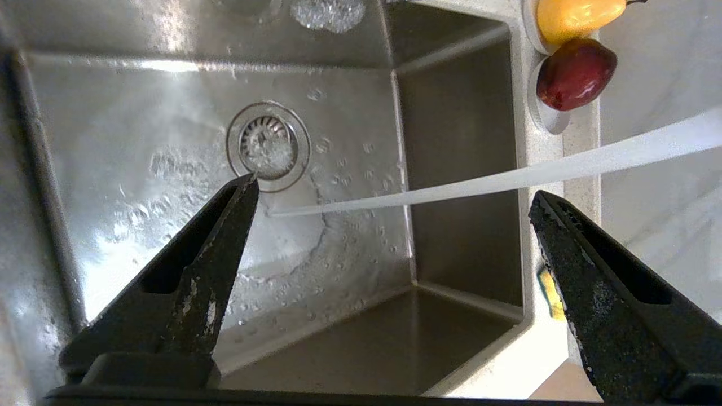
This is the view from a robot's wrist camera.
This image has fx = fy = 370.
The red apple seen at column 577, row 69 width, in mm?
78mm
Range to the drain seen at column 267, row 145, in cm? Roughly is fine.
51cm
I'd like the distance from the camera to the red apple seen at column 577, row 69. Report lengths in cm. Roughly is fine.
46cm
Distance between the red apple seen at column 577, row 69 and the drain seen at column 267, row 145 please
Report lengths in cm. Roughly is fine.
41cm
